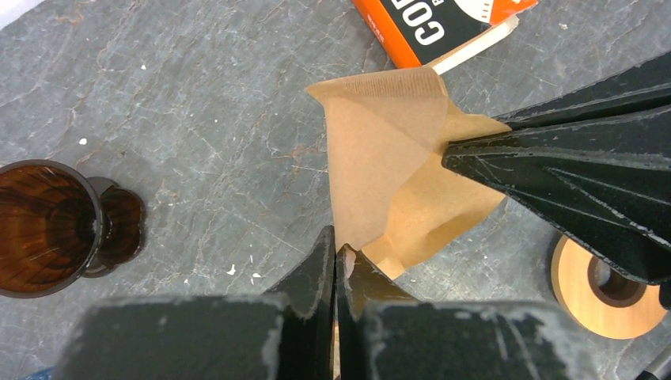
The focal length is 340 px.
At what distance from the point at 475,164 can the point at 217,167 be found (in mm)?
288

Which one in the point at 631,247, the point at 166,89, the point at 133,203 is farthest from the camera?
the point at 166,89

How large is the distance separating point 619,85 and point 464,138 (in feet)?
0.153

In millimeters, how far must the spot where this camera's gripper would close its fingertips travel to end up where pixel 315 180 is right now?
209

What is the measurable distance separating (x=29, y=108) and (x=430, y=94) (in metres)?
0.426

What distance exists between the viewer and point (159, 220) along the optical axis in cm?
34.4

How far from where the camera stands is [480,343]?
0.031m

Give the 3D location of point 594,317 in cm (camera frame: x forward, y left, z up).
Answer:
(32.9, -24.6, -12.3)

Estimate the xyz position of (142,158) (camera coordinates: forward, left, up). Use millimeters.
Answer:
(349, 203, 33)

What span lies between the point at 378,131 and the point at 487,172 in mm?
44

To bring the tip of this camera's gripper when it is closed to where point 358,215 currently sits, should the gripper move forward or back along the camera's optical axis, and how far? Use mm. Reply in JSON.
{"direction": "back", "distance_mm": 37}

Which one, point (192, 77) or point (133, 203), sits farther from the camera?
point (192, 77)

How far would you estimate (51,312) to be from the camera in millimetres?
331

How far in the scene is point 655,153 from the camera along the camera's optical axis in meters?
0.077

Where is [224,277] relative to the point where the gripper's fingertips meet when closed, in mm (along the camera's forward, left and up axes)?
(192, 115, -68)

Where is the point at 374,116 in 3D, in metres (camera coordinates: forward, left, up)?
(0.118, -0.012, 0.026)

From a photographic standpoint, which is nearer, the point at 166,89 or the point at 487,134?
the point at 487,134

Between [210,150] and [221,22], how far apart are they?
14.1 centimetres

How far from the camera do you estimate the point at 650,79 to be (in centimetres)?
8.7

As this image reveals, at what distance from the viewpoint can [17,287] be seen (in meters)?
0.258

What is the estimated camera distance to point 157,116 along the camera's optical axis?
35.3cm

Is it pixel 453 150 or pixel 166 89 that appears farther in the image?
pixel 166 89

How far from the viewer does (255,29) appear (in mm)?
367

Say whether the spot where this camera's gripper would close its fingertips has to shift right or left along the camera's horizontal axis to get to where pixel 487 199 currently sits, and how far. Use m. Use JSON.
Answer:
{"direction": "right", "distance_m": 0.068}

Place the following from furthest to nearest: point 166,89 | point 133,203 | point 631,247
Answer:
1. point 166,89
2. point 133,203
3. point 631,247

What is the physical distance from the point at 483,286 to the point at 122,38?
1.510ft

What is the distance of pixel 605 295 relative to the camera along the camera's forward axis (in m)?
0.331
